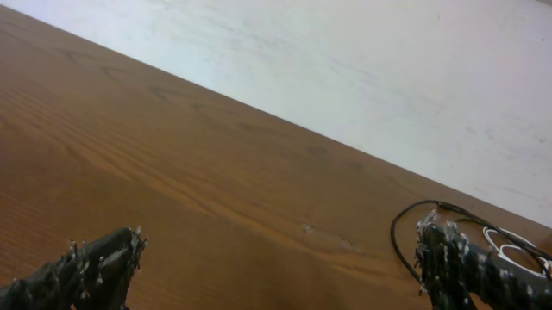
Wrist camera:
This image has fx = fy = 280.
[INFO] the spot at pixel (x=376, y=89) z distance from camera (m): 0.557
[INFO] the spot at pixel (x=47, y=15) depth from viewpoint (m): 0.648
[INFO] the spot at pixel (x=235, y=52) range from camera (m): 0.586
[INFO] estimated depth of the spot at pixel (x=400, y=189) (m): 0.526
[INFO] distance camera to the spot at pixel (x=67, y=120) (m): 0.387
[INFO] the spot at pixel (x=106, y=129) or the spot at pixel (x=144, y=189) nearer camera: spot at pixel (x=144, y=189)
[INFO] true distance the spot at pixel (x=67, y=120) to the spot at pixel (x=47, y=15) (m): 0.449
